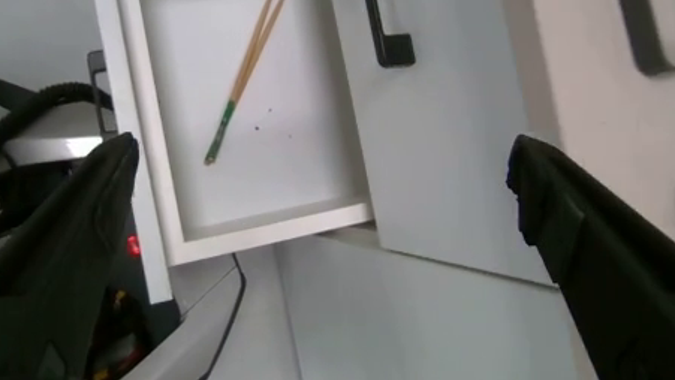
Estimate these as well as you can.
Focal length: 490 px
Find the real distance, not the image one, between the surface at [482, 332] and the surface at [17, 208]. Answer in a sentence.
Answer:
The direct distance between the surface at [482, 332] and the surface at [17, 208] works out to 60.1 cm.
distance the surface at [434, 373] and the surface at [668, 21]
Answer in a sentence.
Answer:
The estimated distance from the surface at [668, 21] to the surface at [434, 373] is 27.4 cm.
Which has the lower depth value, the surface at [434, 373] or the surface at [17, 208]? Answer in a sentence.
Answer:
In this photo, of the surface at [434, 373] and the surface at [17, 208], the one closer to the camera is the surface at [434, 373].
